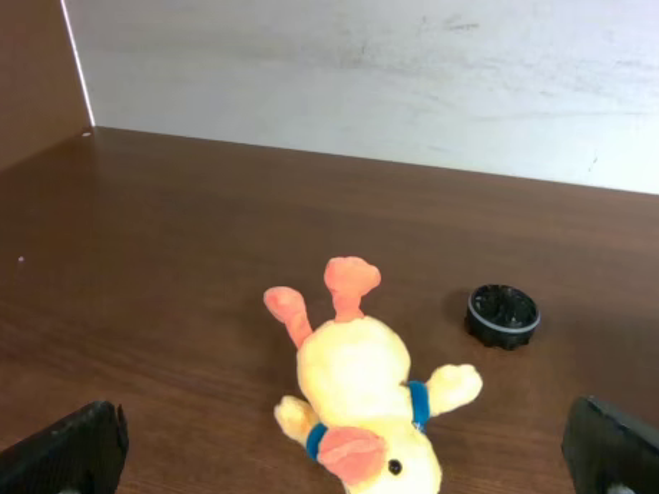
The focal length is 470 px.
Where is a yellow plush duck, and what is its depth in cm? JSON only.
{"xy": [368, 394], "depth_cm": 24.5}
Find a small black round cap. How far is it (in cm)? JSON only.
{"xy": [504, 315], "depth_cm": 35.4}
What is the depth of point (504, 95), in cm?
55.1
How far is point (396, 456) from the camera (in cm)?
22.3
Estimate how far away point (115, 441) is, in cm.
9.2
